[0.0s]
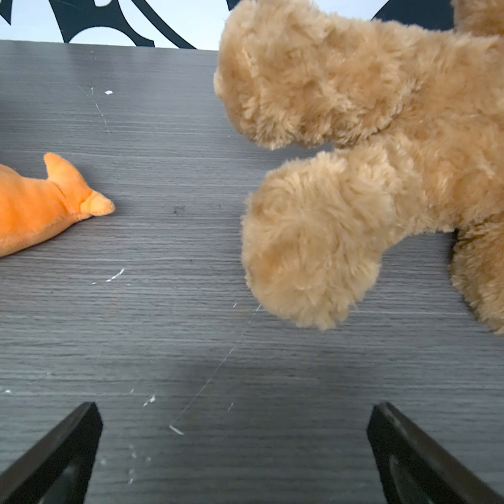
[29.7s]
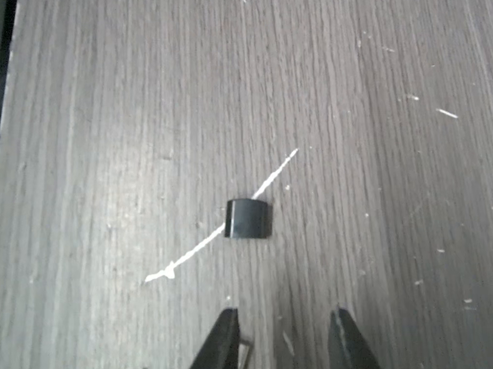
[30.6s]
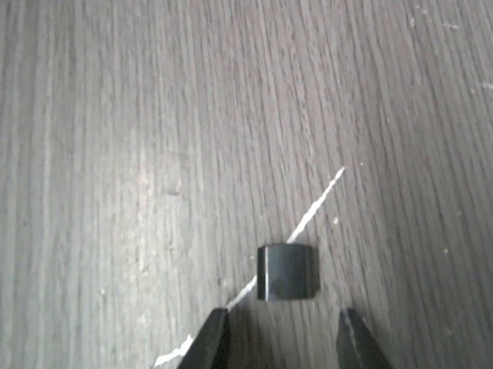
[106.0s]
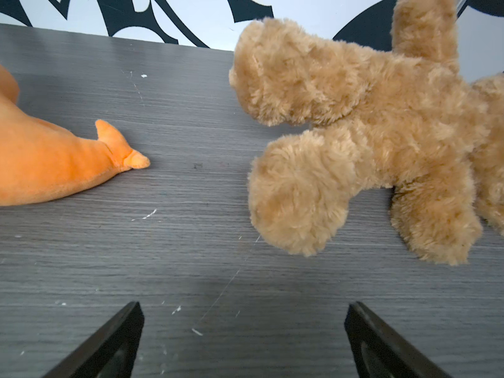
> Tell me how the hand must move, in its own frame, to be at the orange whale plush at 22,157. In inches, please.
Estimate: 5.7 inches to the left, 1.8 inches up and 2.6 inches forward.
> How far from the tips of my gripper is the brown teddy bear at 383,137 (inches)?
5.5 inches from the fingertips.
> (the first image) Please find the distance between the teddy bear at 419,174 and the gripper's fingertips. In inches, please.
Close to 5.0 inches.
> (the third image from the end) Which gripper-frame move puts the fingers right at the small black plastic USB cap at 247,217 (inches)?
Move 0.7 inches to the left, 0.1 inches up and 1.6 inches forward.
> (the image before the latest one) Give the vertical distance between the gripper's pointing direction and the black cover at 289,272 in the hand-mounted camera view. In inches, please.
Go 0.5 inches up.
